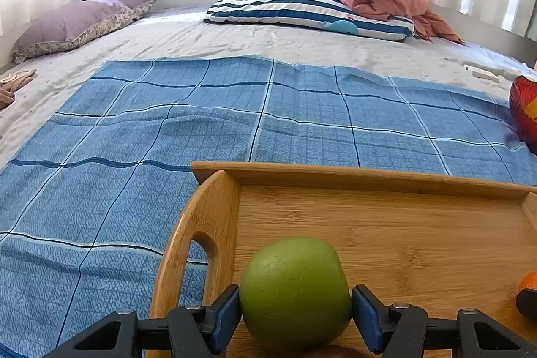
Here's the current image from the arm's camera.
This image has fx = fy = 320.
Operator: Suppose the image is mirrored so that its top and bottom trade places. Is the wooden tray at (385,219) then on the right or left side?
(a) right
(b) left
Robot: (a)
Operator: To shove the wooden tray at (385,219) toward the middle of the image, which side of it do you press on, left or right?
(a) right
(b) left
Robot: (a)
